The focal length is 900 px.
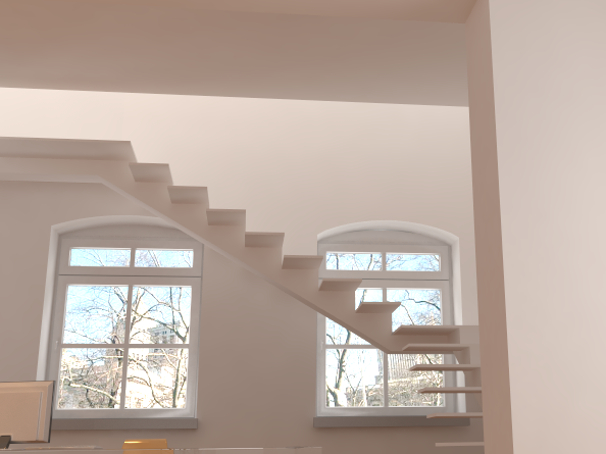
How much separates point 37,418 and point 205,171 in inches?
120

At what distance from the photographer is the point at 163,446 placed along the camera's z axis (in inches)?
282

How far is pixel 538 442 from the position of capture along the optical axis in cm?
393

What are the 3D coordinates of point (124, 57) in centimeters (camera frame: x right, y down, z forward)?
(-125, -120, 646)

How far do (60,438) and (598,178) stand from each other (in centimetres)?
515

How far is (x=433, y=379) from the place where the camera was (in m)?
10.0

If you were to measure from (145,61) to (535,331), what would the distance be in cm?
368

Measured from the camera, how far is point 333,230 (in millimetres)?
8284

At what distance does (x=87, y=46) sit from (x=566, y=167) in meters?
3.55

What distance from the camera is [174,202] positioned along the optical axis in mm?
7427

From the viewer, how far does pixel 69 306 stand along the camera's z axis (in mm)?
9978

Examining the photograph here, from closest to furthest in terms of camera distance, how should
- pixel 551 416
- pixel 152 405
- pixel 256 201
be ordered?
pixel 551 416 < pixel 256 201 < pixel 152 405

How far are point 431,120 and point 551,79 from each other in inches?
164

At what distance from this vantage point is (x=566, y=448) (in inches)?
155

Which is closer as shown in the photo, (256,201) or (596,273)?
(596,273)

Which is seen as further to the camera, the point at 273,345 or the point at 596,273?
the point at 273,345

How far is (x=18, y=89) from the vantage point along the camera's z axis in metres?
8.32

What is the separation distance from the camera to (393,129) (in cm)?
845

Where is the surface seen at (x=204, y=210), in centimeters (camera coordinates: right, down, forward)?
(-79, -14, 746)

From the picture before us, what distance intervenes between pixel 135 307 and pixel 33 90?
2.76m

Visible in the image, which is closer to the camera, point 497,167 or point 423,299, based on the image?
point 497,167

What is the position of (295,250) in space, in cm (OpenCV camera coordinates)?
(-6, 21, 811)

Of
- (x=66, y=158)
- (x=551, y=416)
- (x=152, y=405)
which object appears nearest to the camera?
(x=551, y=416)
